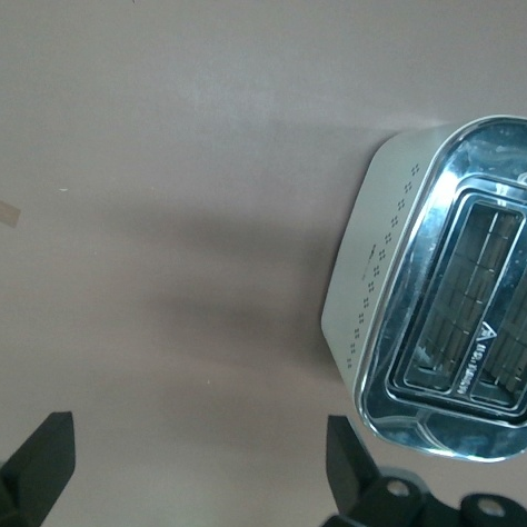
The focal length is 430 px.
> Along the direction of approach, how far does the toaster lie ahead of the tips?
165 millimetres.
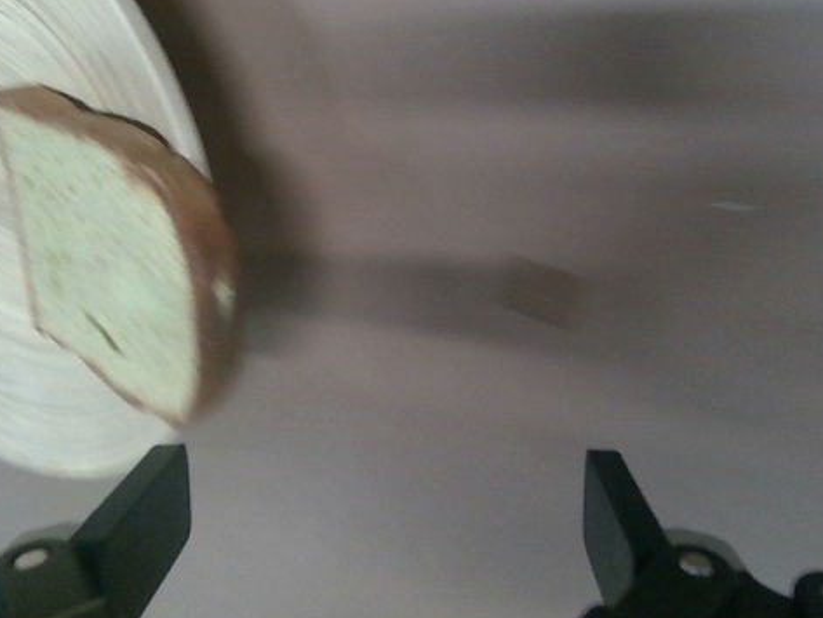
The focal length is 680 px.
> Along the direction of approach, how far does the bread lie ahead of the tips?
86 millimetres.
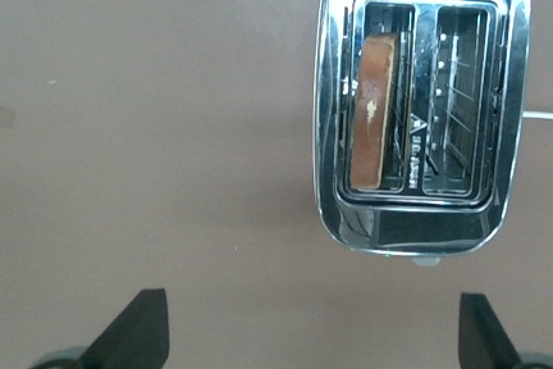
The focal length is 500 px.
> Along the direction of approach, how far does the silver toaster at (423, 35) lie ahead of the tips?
206 millimetres.
